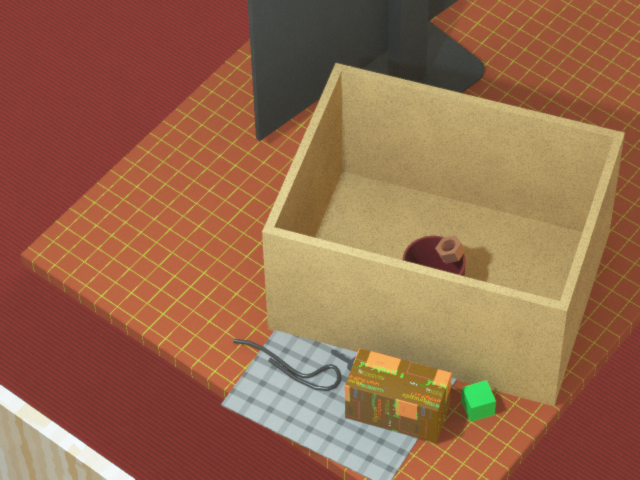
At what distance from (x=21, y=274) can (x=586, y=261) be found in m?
1.664

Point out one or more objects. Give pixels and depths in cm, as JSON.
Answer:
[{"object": "box", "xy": [397, 395], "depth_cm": 278.3}, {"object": "nut", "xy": [448, 245], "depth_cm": 292.3}]

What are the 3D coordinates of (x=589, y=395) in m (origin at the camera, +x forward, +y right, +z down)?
(3.991, 0.495, 0.286)

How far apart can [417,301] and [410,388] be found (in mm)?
113

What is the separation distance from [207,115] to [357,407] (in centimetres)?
57.1

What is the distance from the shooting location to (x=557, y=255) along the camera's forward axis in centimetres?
300.9

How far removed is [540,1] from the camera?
3.298 m

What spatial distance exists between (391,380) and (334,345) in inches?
5.97

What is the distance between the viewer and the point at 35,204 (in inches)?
168.31

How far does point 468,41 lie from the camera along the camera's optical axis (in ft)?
10.670

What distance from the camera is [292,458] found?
154.34 inches

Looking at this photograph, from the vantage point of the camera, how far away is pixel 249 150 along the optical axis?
3133mm

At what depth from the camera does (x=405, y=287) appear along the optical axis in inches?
108.77

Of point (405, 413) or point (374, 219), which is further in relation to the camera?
point (374, 219)

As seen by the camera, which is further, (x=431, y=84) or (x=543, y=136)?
(x=431, y=84)

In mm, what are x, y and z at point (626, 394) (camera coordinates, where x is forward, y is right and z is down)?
(3991, 563, 284)

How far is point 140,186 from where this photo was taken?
10.159 feet

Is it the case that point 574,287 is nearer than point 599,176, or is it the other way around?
point 574,287
